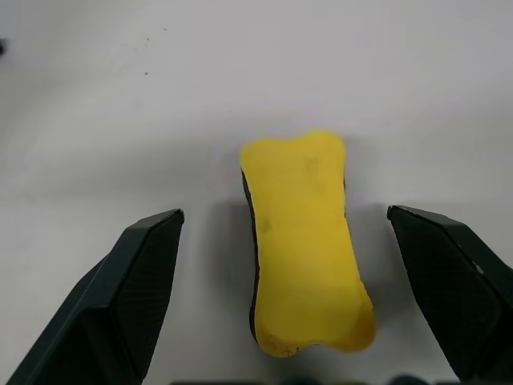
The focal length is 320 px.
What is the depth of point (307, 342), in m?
0.085
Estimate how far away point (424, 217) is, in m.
0.084
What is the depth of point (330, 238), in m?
0.096
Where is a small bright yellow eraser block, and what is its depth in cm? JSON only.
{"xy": [310, 298], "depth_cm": 8.9}
